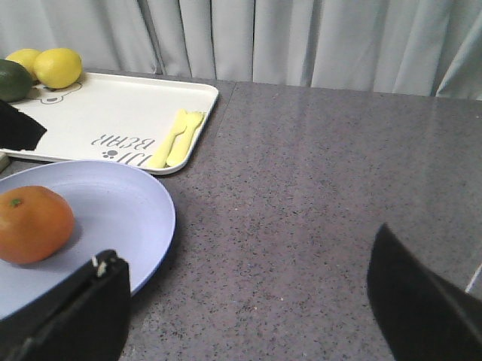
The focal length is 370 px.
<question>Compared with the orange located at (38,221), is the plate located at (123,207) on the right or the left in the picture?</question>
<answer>Right.</answer>
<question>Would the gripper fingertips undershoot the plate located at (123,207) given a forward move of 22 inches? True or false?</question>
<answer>False.</answer>
